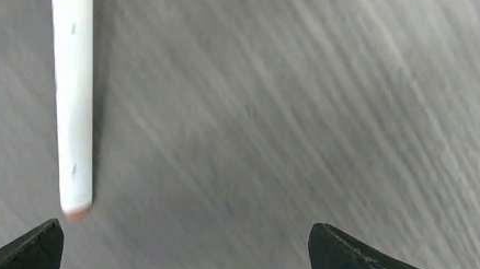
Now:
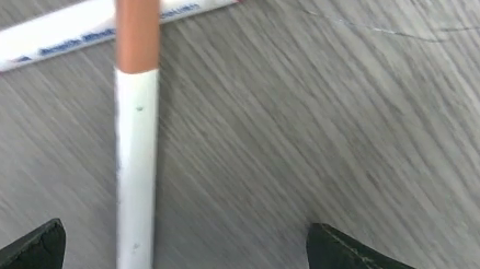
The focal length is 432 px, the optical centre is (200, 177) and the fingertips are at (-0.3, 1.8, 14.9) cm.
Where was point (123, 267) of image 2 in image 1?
[64, 191]
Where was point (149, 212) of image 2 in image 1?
[88, 135]
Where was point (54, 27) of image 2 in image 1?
out of view
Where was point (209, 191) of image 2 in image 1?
[146, 121]
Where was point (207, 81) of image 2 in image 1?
[144, 12]
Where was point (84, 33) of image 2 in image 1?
out of view
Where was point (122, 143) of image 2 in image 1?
[58, 64]
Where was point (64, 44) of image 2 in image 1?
out of view
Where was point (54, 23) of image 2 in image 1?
out of view
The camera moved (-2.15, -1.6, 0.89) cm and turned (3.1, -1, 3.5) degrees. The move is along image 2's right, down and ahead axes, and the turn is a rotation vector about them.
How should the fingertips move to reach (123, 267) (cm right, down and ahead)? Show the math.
Match in image 1: (64, 191)
Lens distortion: small
Without the rotation = (64, 191) rotated by (-3.1, 1, -3.5) degrees = (74, 222)
Parallax in x = 74 - 123 = -49 px
Pixels from centre = 74 - 200 = -126 px
Depth = (focal length * move right - pixels from centre * move ahead) / parallax = (432 * (-2.15) - (-126) * 0.89) / (-49) = (-928.8 - (-112.14)) / (-49) = -816.66 / (-49) = 16.7 cm
Right of the camera = (x - centre x) * depth / focal length = (123 - 200) * 16.7 / 432 = -3.0 cm
Down from the camera = (y - centre y) * depth / focal length = (267 - 177) * 16.7 / 432 = 3.5 cm
Offset = (right, down, depth) - fingertips = (-3.0, 3.5, 16.7) - (-0.3, 1.8, 14.9) = (-2.7, 1.7, 1.8) cm
Between the fingers? no
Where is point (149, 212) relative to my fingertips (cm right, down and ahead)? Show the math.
Match in image 1: (88, 135)
Lens distortion: small
Without the rotation = (88, 135) rotated by (-3.1, 1, -3.5) degrees = (95, 165)
Parallax in x = 95 - 149 = -54 px
Pixels from centre = 95 - 200 = -105 px
Depth = (focal length * move right - pixels from centre * move ahead) / parallax = (432 * (-2.15) - (-105) * 0.89) / (-54) = (-928.8 - (-93.45)) / (-54) = -835.35 / (-54) = 15.5 cm
Right of the camera = (x - centre x) * depth / focal length = (149 - 200) * 15.5 / 432 = -1.8 cm
Down from the camera = (y - centre y) * depth / focal length = (212 - 177) * 15.5 / 432 = 1.3 cm
Offset = (right, down, depth) - fingertips = (-1.8, 1.3, 15.5) - (-0.3, 1.8, 14.9) = (-1.5, -0.5, 0.6) cm
Between the fingers? maybe
